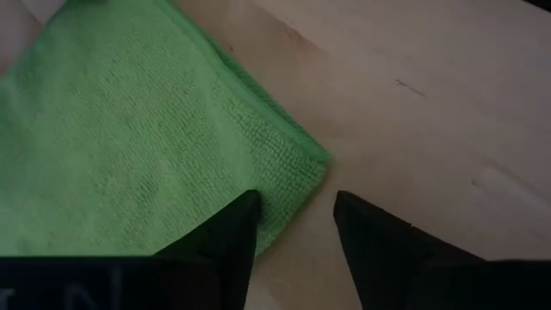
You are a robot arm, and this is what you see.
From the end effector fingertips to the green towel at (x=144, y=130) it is 0.097 m.
